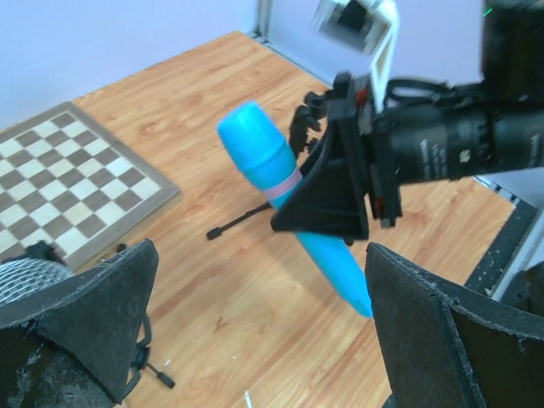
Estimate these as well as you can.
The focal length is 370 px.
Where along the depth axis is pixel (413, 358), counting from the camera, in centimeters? 10.3 cm.
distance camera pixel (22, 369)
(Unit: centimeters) 6.5 cm.
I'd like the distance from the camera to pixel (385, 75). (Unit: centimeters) 21.4 cm.
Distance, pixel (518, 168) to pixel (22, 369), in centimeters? 26.2 cm.
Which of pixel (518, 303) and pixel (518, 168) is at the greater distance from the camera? Pixel (518, 303).
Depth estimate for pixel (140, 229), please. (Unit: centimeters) 51.9 cm.
